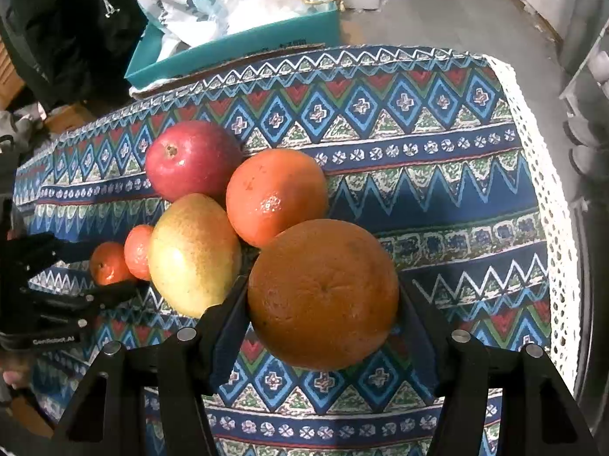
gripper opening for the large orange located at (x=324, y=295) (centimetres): 5.7
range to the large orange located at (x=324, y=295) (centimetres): 8.5
